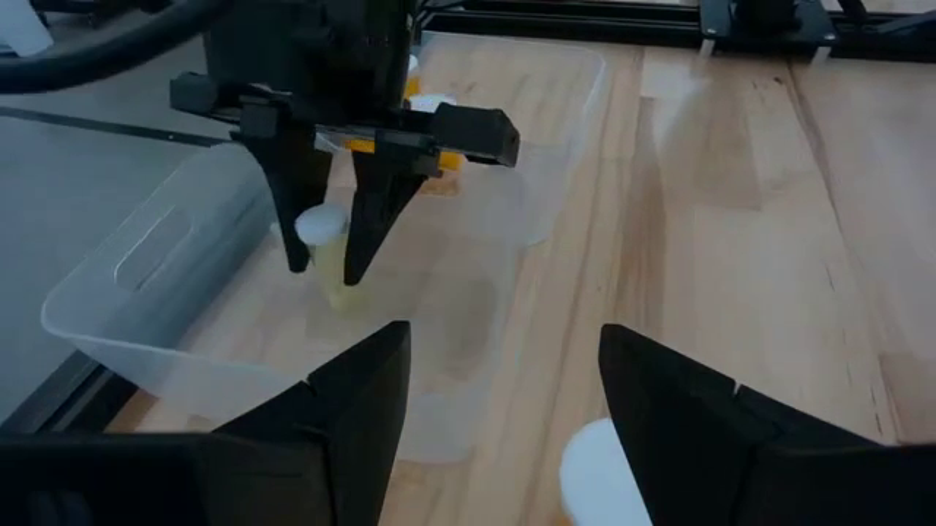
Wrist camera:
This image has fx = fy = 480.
> Could you tell me how far to the left or right the white cap @ (323, 219) is from the fingers?
(A) right by 3.5 inches
(B) left by 3.5 inches
B
> Tool tip moves 4.3 inches along its heading. Still short of the white cap @ (323, 219) afterwards?
(A) Yes
(B) No
A
